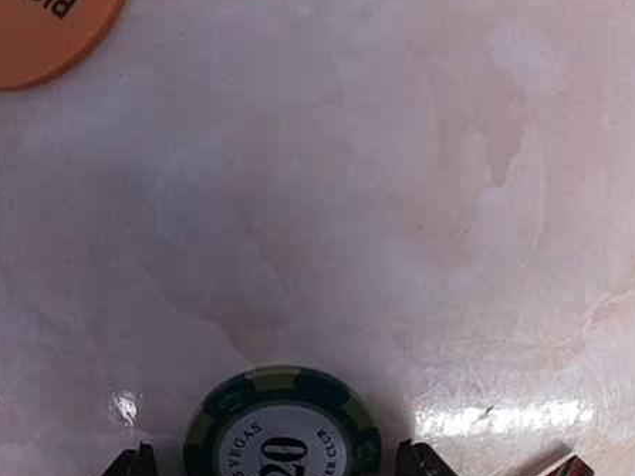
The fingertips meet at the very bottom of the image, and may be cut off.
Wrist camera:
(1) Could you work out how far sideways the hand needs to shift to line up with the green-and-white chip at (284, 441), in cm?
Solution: 0.2 cm right.
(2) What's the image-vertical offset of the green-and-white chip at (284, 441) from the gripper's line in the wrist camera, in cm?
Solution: 0.8 cm up.
